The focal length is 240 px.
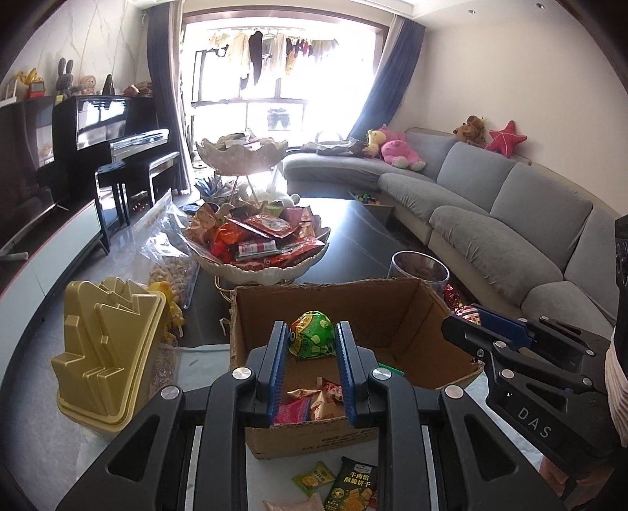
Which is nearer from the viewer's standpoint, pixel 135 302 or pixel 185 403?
pixel 185 403

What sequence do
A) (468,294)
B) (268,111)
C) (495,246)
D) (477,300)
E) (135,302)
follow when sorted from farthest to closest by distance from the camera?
1. (268,111)
2. (468,294)
3. (477,300)
4. (495,246)
5. (135,302)

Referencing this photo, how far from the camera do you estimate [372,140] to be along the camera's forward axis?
7.245 feet

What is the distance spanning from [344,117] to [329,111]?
291 millimetres

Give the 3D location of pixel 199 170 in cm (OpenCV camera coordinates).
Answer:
(-143.7, -125.8, 271.0)

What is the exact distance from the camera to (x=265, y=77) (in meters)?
2.350

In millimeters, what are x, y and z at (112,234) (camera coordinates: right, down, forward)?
(-1573, -263, 1415)

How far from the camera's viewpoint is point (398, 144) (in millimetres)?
2040

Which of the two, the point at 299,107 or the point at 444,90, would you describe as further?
the point at 299,107

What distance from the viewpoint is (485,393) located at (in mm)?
291

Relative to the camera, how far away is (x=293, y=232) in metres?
0.496

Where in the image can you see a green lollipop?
[312,334]

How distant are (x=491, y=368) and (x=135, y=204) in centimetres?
243.9

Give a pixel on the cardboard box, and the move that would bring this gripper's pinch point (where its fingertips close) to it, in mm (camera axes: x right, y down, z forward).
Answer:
[353, 315], offset (54, 26, 168)

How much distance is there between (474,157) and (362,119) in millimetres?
1318

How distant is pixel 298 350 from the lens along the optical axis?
4.57 inches

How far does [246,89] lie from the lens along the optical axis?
274.9cm

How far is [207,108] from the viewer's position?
10.001 feet

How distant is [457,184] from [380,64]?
1640 millimetres
